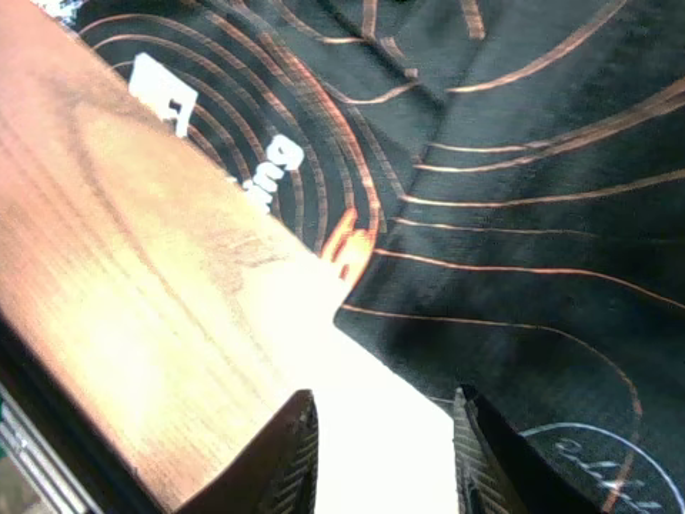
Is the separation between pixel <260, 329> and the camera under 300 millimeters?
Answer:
yes
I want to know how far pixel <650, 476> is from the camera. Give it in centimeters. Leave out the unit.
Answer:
8.8
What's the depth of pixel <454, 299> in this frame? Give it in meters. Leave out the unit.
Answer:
0.101
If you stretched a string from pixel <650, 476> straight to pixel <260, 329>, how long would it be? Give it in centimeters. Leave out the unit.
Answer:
11.4
